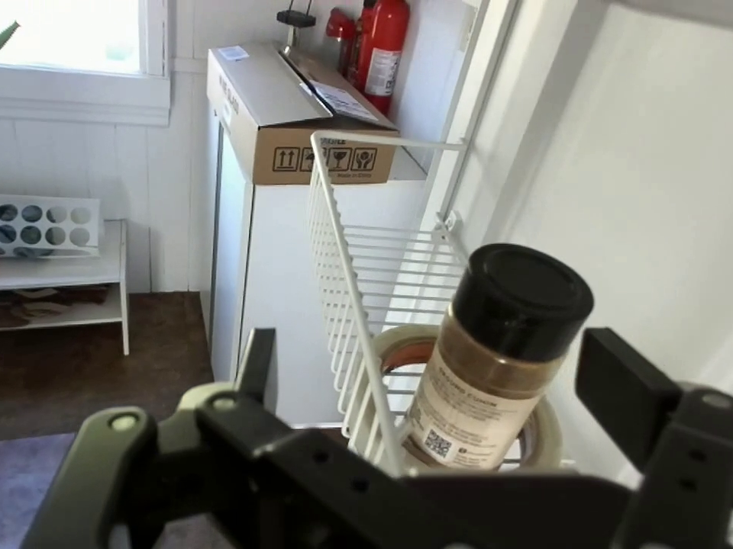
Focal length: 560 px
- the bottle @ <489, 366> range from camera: 21 centimetres.
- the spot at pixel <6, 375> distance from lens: 143 centimetres.
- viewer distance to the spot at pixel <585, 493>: 9 centimetres.
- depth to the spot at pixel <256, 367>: 13 centimetres.
